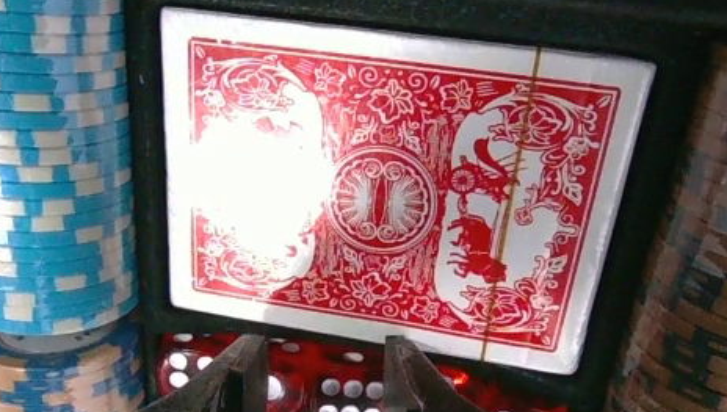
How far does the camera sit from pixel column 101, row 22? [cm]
12.6 centimetres
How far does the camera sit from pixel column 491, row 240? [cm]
13.4 centimetres
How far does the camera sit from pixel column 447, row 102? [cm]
12.6 centimetres
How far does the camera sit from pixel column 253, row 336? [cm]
14.5 centimetres
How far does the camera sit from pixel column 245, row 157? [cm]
13.8 centimetres
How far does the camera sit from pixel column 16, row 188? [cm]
12.5 centimetres
